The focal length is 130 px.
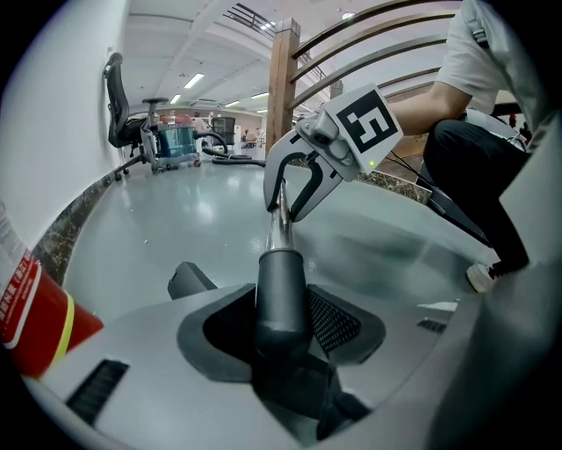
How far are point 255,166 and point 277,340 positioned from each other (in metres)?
1.119

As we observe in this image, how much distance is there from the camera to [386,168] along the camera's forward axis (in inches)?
29.07

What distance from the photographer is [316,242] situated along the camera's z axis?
268mm

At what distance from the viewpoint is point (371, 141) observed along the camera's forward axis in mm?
110

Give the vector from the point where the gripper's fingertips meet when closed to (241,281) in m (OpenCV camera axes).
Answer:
(-0.066, 0.032, 0.067)

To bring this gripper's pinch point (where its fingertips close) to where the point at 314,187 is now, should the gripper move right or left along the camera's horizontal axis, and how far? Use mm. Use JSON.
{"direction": "right", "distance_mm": 40}

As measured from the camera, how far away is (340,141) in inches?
5.28

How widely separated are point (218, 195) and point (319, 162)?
15.75 inches

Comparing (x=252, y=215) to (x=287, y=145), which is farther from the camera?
(x=252, y=215)

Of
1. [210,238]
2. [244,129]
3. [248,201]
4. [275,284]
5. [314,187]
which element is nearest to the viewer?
[275,284]

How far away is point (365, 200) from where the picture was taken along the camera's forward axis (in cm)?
52.9

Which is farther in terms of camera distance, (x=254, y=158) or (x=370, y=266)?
(x=254, y=158)

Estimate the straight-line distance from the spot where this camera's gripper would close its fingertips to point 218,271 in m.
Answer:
0.132

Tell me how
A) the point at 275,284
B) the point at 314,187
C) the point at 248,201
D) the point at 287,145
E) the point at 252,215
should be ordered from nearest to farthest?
the point at 275,284
the point at 287,145
the point at 314,187
the point at 252,215
the point at 248,201

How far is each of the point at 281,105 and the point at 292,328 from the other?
1245mm

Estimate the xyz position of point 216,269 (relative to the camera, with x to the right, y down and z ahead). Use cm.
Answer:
(-10.1, 7.4, 18.9)

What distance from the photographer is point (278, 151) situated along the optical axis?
15.6cm

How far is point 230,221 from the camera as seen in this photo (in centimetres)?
31.0

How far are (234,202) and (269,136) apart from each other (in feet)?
2.991

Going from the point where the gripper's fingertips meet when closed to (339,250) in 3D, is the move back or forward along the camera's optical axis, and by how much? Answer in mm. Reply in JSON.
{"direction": "forward", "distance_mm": 140}

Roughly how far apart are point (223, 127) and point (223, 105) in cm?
389.8

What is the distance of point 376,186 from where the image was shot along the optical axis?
824 millimetres

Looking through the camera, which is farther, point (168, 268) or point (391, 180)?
point (391, 180)

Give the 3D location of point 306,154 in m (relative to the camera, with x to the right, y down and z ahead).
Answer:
(0.033, -0.087, 0.157)

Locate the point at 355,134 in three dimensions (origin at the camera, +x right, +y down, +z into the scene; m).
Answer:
(0.078, -0.093, 0.113)

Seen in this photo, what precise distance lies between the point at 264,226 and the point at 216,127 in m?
3.311

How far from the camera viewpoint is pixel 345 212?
16.05 inches
